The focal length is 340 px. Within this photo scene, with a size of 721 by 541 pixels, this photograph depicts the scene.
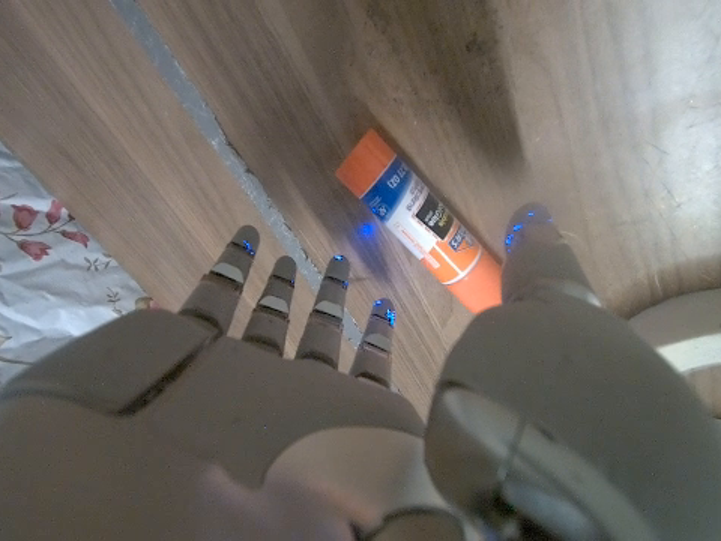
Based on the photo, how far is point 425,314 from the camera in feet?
0.77

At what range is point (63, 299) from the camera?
33.0 centimetres

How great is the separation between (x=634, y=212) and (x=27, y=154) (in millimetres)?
459

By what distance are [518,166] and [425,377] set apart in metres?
0.18

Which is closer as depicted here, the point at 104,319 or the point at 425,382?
the point at 425,382

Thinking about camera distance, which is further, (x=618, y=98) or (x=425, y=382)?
(x=425, y=382)

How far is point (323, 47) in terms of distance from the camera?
15.5 cm

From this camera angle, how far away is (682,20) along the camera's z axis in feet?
0.37

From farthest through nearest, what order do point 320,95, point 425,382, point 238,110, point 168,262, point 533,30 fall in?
1. point 168,262
2. point 425,382
3. point 238,110
4. point 320,95
5. point 533,30

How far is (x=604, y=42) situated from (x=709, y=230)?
84 mm

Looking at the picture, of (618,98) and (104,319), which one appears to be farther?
(104,319)

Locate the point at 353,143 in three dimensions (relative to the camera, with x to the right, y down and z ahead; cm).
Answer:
(-0.4, -6.1, 17.7)

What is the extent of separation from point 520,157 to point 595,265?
0.212ft

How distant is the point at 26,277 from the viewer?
1.018 ft

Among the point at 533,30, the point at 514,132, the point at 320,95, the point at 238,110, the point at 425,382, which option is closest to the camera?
the point at 533,30

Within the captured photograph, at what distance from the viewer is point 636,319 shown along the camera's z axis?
0.17m

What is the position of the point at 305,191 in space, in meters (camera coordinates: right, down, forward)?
(-0.034, -0.045, 0.208)

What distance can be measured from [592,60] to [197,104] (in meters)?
0.20

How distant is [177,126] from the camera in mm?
214

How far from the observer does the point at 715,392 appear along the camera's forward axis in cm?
18.7

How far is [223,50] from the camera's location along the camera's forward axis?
0.566 ft

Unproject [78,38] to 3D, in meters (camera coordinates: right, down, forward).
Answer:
(-0.172, -0.130, 0.201)

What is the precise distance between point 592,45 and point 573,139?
0.03m
